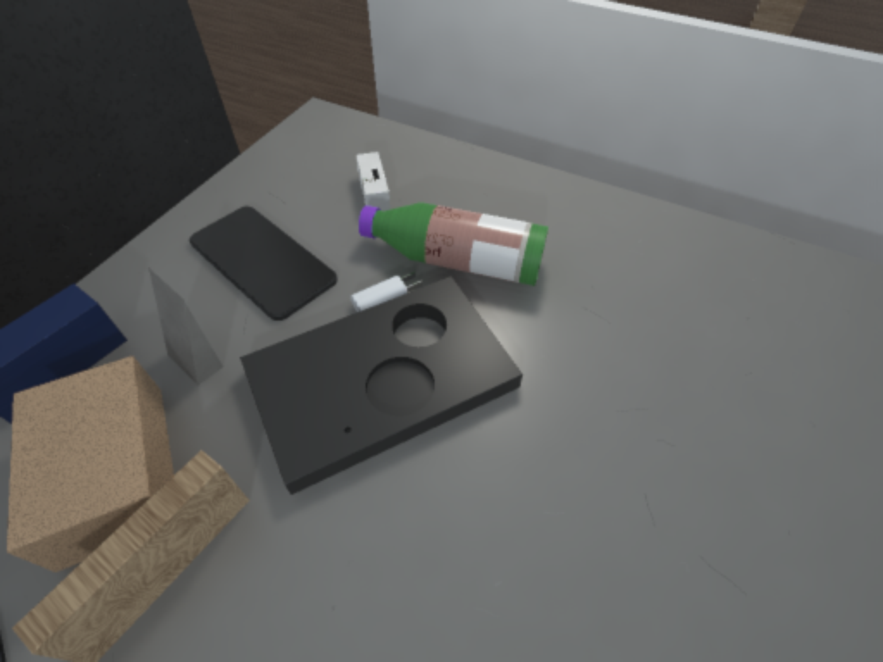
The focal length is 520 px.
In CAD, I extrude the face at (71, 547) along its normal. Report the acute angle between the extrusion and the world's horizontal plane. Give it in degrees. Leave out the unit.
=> 0
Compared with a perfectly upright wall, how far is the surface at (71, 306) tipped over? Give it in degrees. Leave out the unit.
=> 90
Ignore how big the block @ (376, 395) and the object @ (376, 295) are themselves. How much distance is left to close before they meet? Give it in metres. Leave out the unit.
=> 0.005
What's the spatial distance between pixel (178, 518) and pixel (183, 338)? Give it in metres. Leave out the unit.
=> 0.148
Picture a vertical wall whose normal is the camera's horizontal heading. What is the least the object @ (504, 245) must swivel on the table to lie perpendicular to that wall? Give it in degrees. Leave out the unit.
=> 74
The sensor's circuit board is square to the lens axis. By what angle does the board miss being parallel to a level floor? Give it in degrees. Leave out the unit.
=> 37
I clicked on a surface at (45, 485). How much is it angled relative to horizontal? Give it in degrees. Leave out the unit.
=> 0
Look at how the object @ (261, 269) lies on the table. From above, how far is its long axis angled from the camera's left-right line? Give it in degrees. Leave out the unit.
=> 44
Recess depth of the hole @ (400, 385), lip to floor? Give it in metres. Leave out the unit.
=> 0.007
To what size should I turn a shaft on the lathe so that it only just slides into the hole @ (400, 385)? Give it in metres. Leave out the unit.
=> 0.054
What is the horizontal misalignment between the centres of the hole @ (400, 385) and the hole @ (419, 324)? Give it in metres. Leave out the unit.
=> 0.062
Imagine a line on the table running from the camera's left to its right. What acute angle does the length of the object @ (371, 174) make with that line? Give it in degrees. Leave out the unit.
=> 77
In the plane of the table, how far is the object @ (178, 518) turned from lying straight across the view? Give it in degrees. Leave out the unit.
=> 55
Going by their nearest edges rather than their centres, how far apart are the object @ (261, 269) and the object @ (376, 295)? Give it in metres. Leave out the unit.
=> 0.029
